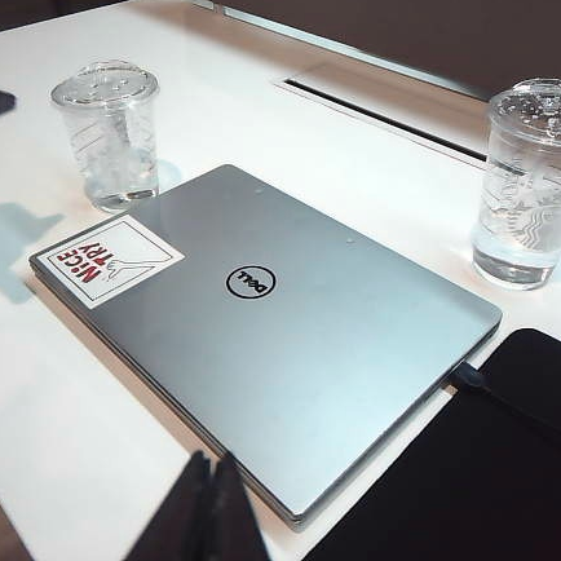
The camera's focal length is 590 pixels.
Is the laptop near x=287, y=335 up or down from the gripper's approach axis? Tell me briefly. Shift down.
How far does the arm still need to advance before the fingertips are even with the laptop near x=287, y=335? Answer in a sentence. The along-axis distance from the fingertips to the laptop near x=287, y=335 works out to 27 centimeters.
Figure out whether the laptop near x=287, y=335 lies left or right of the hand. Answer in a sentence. Relative to the end effector, the laptop near x=287, y=335 falls on the right.
